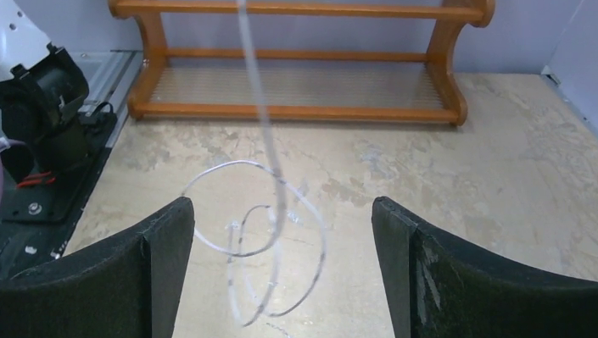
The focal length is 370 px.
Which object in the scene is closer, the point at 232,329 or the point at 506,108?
the point at 232,329

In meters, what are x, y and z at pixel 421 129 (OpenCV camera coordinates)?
(0.181, -0.060, 0.555)

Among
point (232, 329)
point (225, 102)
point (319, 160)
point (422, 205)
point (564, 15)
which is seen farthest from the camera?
point (564, 15)

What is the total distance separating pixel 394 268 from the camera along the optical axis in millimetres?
123

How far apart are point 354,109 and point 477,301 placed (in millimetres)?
487

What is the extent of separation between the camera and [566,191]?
0.479 meters

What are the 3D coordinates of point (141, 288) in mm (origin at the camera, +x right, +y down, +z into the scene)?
(-41, 31, 94)

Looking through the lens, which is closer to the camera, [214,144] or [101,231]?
[101,231]

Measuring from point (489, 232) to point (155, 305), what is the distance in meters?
0.416

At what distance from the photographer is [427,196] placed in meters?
0.461

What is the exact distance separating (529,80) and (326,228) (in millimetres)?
505

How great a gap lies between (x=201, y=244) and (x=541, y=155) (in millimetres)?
476

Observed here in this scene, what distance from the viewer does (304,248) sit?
403 mm

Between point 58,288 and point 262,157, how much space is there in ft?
1.445

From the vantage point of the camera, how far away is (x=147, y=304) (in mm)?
98

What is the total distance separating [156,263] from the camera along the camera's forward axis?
0.345 ft

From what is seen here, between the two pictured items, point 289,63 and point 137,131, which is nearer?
point 137,131

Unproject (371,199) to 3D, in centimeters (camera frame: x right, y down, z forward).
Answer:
(8.7, 3.7, 45.5)

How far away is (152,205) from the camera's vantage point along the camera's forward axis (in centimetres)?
43.5

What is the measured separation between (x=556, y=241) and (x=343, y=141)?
27.8 cm

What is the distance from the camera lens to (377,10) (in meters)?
0.466

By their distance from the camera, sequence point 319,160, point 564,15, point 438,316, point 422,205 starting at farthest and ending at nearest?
1. point 564,15
2. point 319,160
3. point 422,205
4. point 438,316

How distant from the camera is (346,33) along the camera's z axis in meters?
0.661
